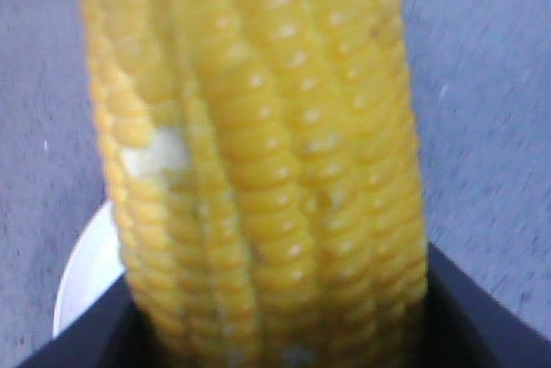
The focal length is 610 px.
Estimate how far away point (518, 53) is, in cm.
39.1
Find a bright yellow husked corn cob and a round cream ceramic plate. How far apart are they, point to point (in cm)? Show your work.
Bright yellow husked corn cob: pixel (250, 92), depth ≈ 8.0 cm
Round cream ceramic plate: pixel (94, 267), depth ≈ 34.2 cm
Difference in the image plane ≈ 12.8 cm
Depth difference = 34.2 − 8.0 = 26.2 cm
Straight-line distance = √(difference in the image plane² + depth difference²) = √(12.8² + 26.2²) = 29.2 cm
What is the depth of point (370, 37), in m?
0.086
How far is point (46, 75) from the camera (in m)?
0.406
